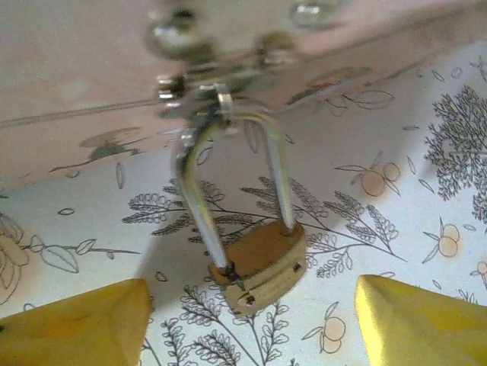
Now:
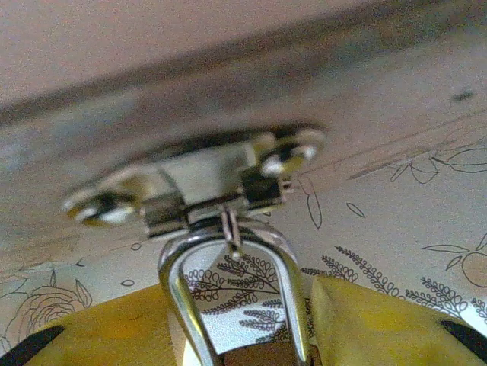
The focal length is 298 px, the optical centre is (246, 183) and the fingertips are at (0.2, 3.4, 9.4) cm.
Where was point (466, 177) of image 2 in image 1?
[366, 112]
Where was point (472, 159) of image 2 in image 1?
[371, 99]
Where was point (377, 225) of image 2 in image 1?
[303, 150]
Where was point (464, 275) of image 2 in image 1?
[362, 188]
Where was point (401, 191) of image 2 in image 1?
[320, 122]
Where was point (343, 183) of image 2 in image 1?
[279, 111]
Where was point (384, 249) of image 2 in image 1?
[308, 170]
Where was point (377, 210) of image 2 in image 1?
[302, 138]
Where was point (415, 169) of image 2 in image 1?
[331, 104]
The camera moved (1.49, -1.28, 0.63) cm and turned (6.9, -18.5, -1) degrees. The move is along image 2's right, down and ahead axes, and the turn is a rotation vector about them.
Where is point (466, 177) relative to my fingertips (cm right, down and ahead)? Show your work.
Same point in image 1: (366, 112)
Lens distortion: small
Corrected for the turn = (366, 112) rotated by (-6.9, 18.5, 1) degrees = (496, 142)
Parallax in y = 142 - 177 = -35 px
Pixels from centre = 142 - 183 = -41 px
Depth = (focal length * move down - pixels from centre * move ahead) / parallax = (298 * (-1.28) - (-41) * 0.63) / (-35) = (-381.44 - (-25.83)) / (-35) = -355.61 / (-35) = 10.2 cm
Right of the camera = (x - centre x) * depth / focal length = (466 - 246) * 10.2 / 298 = 7.5 cm
Down from the camera = (y - centre y) * depth / focal length = (177 - 183) * 10.2 / 298 = -0.2 cm
From the fingertips = (right, down, depth) - fingertips = (7.5, -0.2, 10.2) - (0.2, 3.4, 9.4) = (7.3, -3.6, 0.8) cm
Is that point where the fingertips would close? no
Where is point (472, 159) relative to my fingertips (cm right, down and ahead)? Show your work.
Same point in image 1: (371, 99)
Lens distortion: small
Corrected for the turn = (371, 99) rotated by (-6.9, 18.5, 1) degrees = (503, 126)
Parallax in y = 126 - 159 = -33 px
Pixels from centre = 126 - 183 = -57 px
Depth = (focal length * move down - pixels from centre * move ahead) / parallax = (298 * (-1.28) - (-57) * 0.63) / (-33) = (-381.44 - (-35.91)) / (-33) = -345.53 / (-33) = 10.5 cm
Right of the camera = (x - centre x) * depth / focal length = (472 - 246) * 10.5 / 298 = 8.0 cm
Down from the camera = (y - centre y) * depth / focal length = (159 - 183) * 10.5 / 298 = -0.8 cm
From the fingertips = (right, down, depth) - fingertips = (8.0, -0.8, 10.5) - (0.2, 3.4, 9.4) = (7.8, -4.2, 1.1) cm
Is that point where the fingertips would close? no
